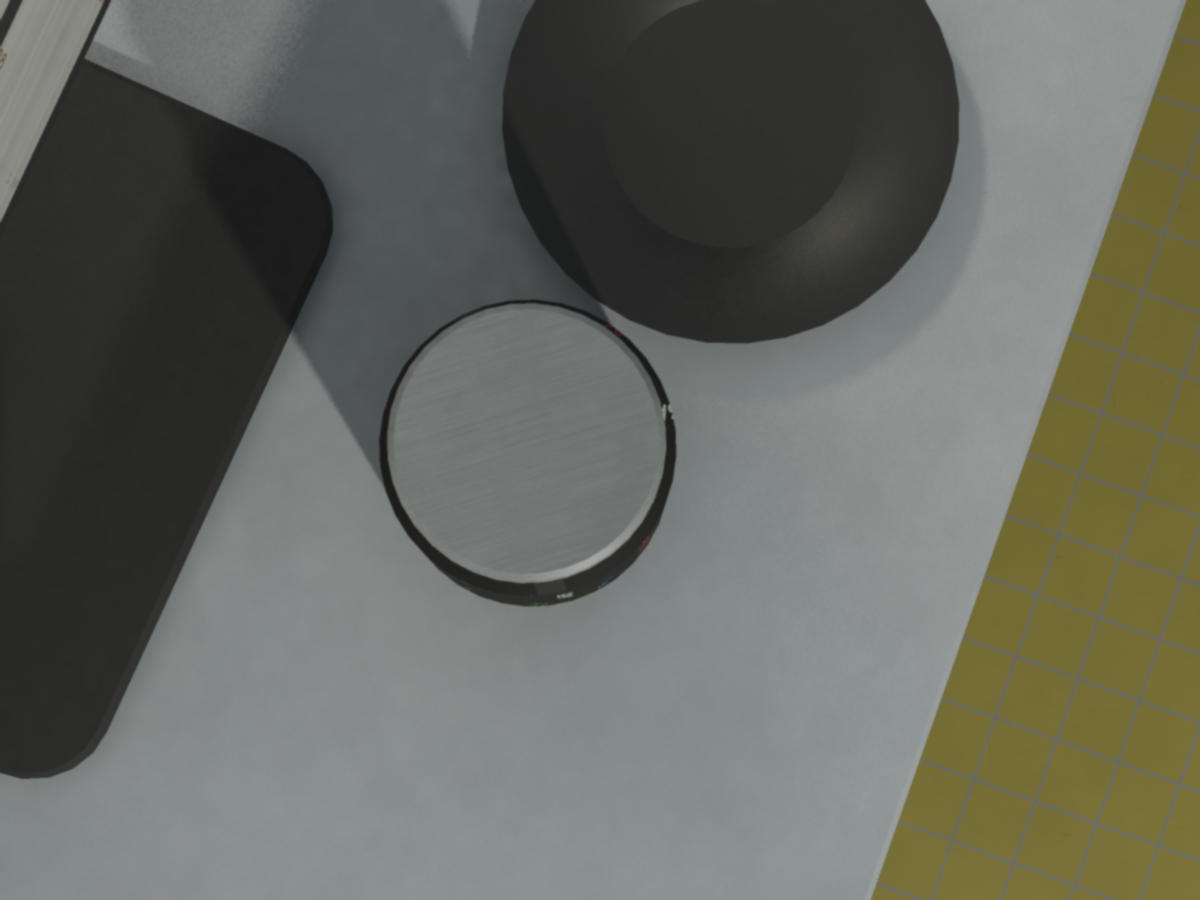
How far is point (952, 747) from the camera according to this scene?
185.2 centimetres

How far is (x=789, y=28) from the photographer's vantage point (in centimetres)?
108.6

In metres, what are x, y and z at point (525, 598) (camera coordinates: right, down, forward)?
(-0.022, 0.045, 1.001)

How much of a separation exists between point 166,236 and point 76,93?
0.181 feet

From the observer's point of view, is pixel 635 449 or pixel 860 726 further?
pixel 860 726

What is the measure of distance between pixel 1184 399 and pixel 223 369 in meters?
0.916

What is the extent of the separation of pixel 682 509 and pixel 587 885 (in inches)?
4.89

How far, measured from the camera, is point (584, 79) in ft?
3.544

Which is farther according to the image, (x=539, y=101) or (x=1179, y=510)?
(x=1179, y=510)

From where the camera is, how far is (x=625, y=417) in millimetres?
967

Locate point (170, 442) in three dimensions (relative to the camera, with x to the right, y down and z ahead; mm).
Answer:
(-137, -2, 1068)

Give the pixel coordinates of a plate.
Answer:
[730, 154]

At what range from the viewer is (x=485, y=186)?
108.6 cm

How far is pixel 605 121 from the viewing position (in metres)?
1.083

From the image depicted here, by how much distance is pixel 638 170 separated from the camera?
1.082m

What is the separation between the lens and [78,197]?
107.5 cm

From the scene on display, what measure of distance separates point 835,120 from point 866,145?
0.013 meters
